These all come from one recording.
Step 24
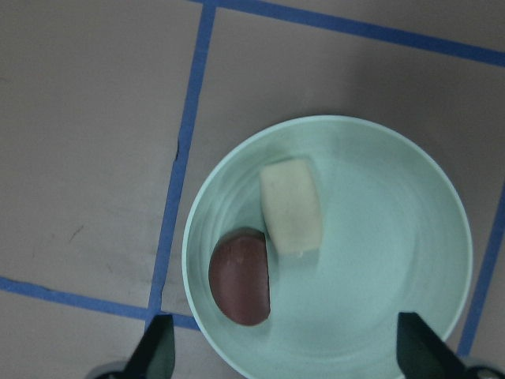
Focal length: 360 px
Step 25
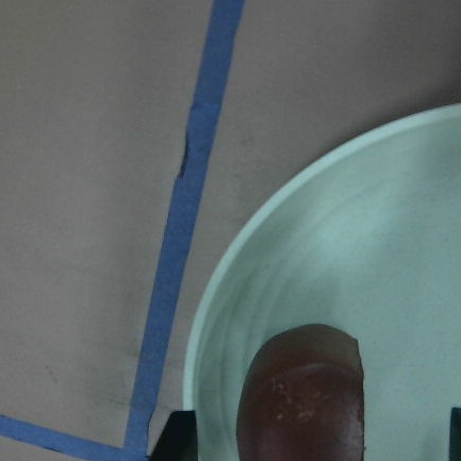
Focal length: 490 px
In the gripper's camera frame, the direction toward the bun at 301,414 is up.
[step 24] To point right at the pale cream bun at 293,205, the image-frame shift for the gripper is up.
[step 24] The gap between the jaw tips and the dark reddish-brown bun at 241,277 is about eight centimetres.
